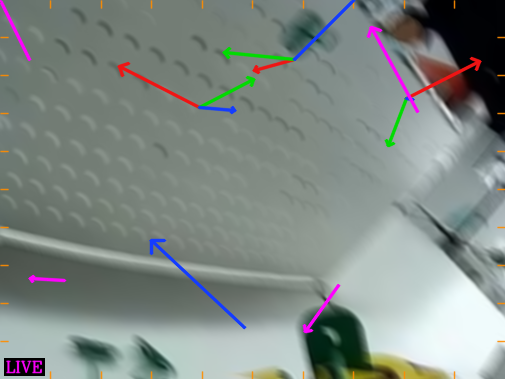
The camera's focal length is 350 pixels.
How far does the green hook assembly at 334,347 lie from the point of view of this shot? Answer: 123 millimeters
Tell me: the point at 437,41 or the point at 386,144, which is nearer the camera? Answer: the point at 386,144
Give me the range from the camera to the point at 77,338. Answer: 256 millimeters
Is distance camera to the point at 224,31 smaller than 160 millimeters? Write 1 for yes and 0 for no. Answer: 0
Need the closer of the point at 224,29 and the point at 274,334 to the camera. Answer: the point at 224,29
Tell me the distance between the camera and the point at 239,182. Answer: 388 millimeters
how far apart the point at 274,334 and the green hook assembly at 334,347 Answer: 341 millimeters
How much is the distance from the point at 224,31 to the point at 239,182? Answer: 170 millimeters
